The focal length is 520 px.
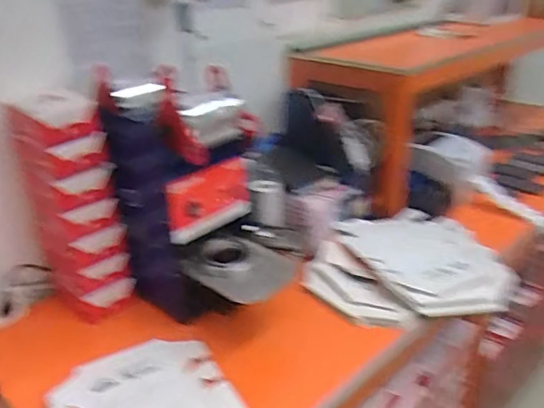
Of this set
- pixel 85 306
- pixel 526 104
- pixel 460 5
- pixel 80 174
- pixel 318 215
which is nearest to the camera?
pixel 80 174

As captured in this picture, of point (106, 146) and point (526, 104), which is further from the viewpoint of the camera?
point (526, 104)

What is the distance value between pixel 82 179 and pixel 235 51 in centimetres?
56.3

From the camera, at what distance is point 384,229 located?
139.8 centimetres

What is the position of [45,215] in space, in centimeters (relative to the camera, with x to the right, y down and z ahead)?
(-46.3, 2.4, 105.4)

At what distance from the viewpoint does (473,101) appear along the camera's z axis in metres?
2.290

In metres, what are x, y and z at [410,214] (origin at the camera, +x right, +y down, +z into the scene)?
(0.389, 0.029, 1.484)

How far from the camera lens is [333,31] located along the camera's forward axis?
1.836 m

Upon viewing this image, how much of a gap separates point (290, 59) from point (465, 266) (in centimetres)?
79.5

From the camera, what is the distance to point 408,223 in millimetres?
1452

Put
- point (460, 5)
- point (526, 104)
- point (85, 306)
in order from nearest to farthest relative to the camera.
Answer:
point (85, 306), point (460, 5), point (526, 104)

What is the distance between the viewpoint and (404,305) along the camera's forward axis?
112.3cm

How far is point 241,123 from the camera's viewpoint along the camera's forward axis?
1010 millimetres

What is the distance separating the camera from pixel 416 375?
1.134 meters

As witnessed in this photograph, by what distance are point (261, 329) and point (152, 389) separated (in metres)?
0.288

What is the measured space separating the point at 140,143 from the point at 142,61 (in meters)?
0.249

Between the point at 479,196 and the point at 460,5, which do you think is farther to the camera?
the point at 460,5

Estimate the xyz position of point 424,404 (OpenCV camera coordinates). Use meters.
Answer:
(0.344, 0.453, 1.191)

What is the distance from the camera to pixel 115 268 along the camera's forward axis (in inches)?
44.24

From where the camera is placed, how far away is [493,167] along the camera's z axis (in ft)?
5.721

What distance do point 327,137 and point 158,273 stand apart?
2.065ft

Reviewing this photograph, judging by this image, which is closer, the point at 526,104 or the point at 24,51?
the point at 24,51

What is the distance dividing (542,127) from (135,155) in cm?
199.9
